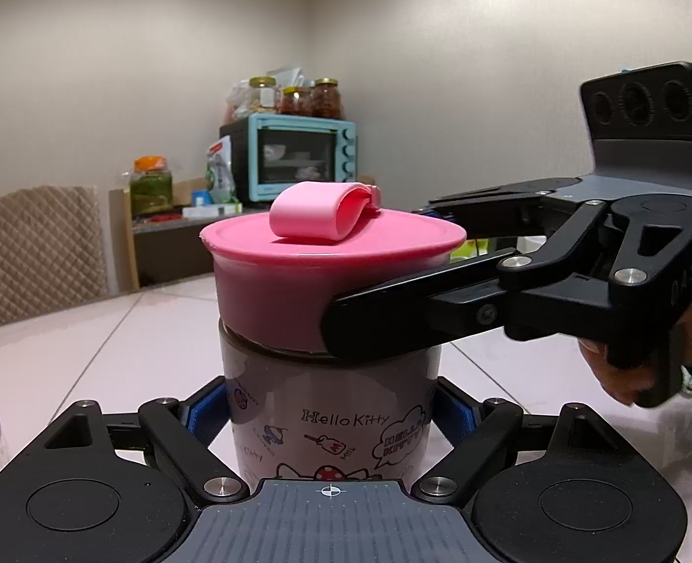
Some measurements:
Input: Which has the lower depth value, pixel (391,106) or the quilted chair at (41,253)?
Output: the quilted chair at (41,253)
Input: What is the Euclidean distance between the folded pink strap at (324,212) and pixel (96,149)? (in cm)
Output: 126.4cm
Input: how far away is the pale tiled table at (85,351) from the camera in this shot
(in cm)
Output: 31.4cm
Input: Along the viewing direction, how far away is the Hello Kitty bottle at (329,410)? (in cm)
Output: 10.0cm
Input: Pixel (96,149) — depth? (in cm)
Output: 96.1cm
